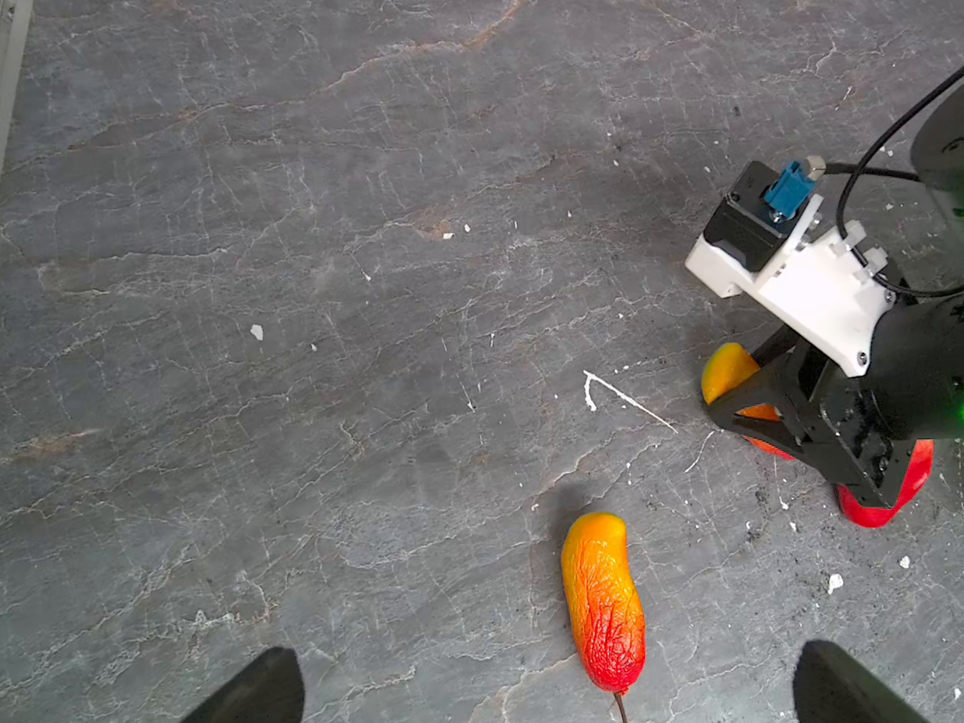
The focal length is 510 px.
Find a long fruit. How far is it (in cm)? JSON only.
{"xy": [605, 604], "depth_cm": 25.5}
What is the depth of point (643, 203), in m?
0.368
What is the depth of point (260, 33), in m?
0.363
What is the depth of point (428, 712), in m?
0.264
